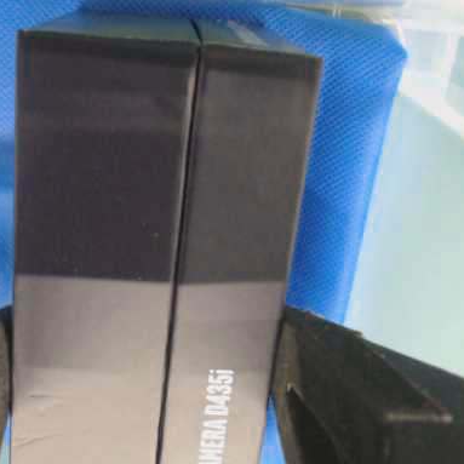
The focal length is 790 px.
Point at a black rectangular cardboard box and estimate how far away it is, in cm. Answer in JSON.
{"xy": [162, 304], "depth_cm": 14.1}
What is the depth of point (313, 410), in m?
0.131
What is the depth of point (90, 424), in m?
0.153
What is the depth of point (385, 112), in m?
0.209
